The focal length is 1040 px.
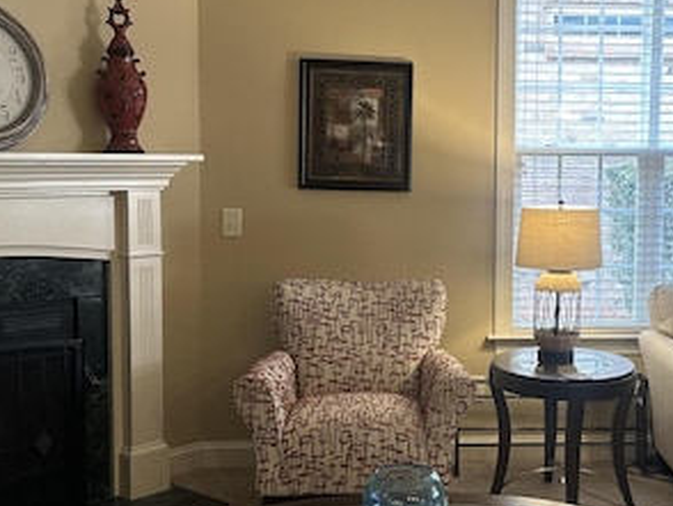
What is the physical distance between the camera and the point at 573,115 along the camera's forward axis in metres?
4.68

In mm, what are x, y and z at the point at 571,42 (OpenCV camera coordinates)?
(1068, -962, 4629)

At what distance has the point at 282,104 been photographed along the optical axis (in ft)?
15.2

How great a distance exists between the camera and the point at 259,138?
4.66 metres

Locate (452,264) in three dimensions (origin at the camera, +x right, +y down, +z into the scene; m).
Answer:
(0.53, 0.05, 4.71)

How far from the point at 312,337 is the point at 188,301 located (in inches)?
26.2

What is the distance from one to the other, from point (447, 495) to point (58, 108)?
2.23 meters

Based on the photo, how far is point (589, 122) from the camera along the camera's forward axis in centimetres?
468

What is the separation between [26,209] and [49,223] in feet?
0.34

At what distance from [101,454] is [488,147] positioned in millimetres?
2100

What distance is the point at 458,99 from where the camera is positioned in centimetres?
464

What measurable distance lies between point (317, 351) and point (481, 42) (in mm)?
1563

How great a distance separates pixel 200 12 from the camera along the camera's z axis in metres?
4.61

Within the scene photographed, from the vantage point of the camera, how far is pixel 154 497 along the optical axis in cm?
438

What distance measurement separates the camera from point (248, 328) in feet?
15.5

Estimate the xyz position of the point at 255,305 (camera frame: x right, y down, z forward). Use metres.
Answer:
(-0.36, 0.23, 4.73)

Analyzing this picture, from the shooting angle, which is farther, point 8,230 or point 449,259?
point 449,259

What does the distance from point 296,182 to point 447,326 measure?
95 centimetres

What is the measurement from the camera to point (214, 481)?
15.0ft
